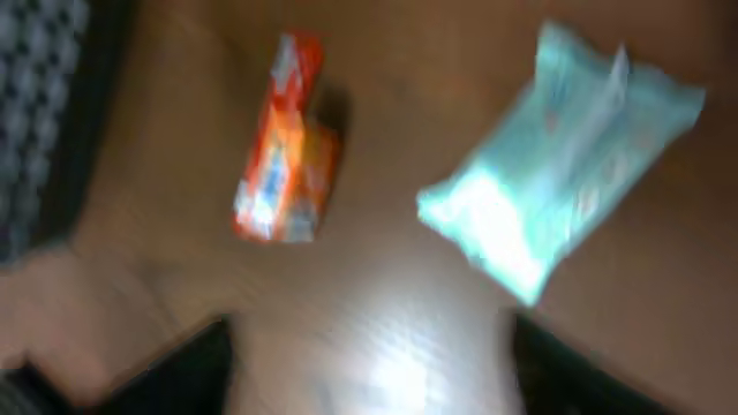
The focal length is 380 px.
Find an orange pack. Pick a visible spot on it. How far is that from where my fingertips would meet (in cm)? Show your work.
Where the fingertips would meet: pixel (364, 343), depth ≈ 9.5 cm
Orange pack: pixel (288, 174), depth ≈ 23.1 cm
Ahead = object depth − fingertip depth = 23.1 − 9.5 = 13.6 cm
Right of the fingertips ≈ -4.7 cm
Down from the fingertips ≈ -5.4 cm
Total distance = √(ahead² + right² + down²) = √(13.6² + (-4.7)² + (-5.4)²) = 15.4 cm
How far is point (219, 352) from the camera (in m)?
0.078
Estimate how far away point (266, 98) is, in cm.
30.3
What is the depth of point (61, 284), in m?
0.404
